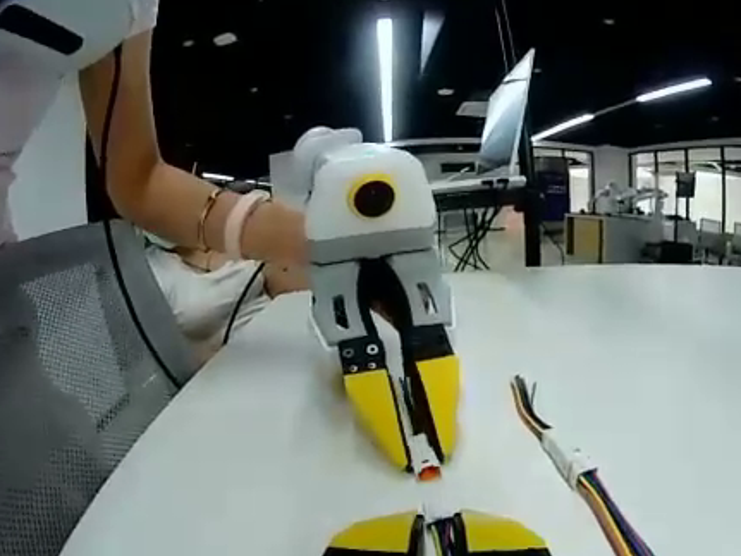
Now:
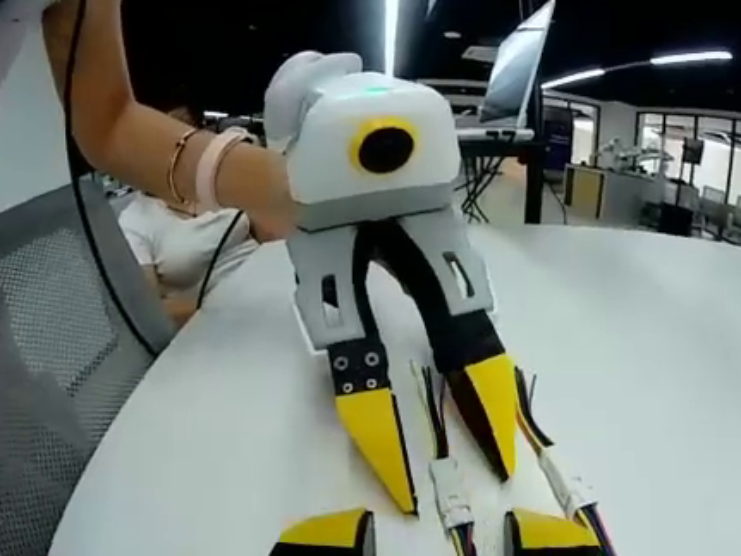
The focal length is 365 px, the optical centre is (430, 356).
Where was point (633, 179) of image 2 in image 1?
[631, 222]
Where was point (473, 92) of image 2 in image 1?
[470, 149]
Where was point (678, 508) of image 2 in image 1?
[682, 478]
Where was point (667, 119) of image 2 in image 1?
[659, 156]
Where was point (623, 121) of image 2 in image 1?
[616, 164]
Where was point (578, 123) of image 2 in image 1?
[573, 171]
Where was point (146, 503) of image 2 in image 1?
[172, 499]
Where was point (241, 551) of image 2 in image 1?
[264, 534]
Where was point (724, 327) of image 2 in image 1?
[718, 334]
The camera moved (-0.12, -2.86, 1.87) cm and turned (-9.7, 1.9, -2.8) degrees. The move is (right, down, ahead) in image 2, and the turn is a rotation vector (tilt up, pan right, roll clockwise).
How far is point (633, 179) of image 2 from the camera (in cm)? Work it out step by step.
In image 1: (631, 222)
Lens distortion: too large to triangulate
Depth ~ 378.6 cm
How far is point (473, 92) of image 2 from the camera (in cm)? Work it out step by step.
In image 1: (470, 149)
Lens distortion: too large to triangulate
Depth ~ 452.6 cm
